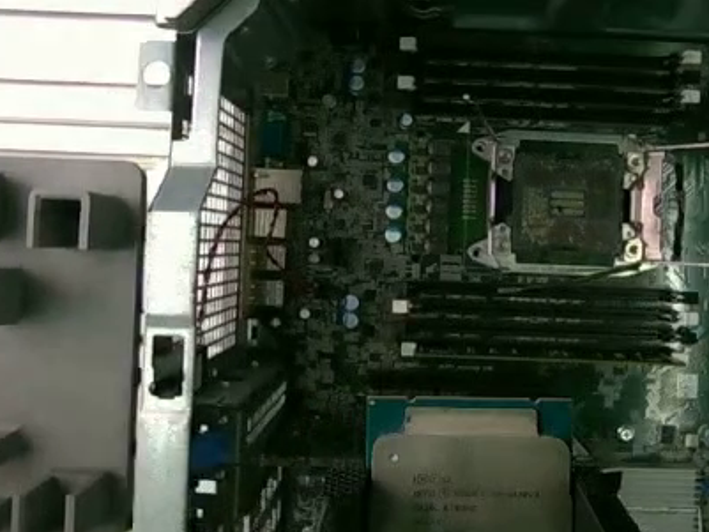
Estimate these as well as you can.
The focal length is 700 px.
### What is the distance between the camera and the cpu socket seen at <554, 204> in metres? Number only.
0.362

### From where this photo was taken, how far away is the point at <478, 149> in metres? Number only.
0.365

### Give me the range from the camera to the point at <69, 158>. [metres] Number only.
0.404

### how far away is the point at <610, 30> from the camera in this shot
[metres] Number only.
0.353

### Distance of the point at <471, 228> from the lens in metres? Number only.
0.367

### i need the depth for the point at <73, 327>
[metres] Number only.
0.404

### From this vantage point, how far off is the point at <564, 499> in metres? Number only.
0.148

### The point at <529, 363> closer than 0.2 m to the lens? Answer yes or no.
No

